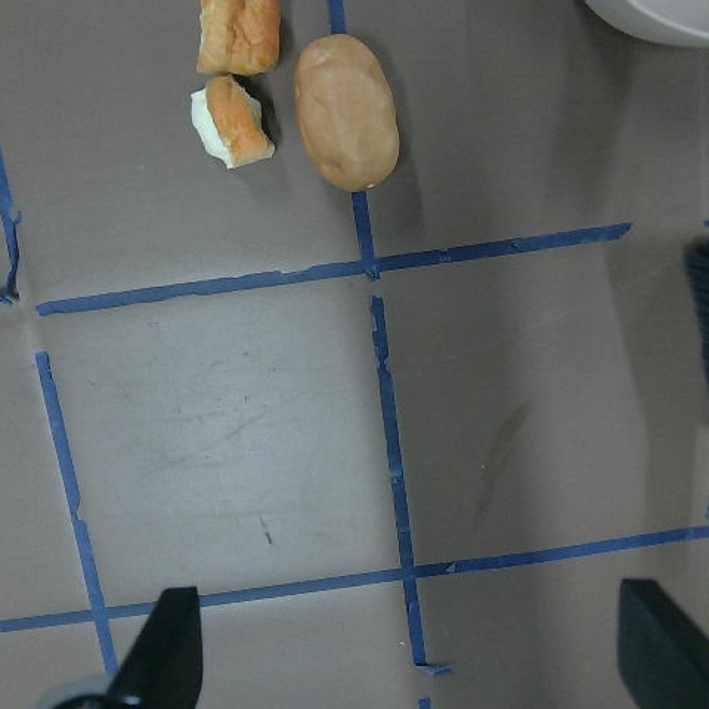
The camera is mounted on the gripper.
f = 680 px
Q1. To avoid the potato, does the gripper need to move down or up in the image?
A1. Down

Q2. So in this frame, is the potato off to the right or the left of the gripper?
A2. Left

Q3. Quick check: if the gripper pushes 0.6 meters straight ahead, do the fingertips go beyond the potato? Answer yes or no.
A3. Yes

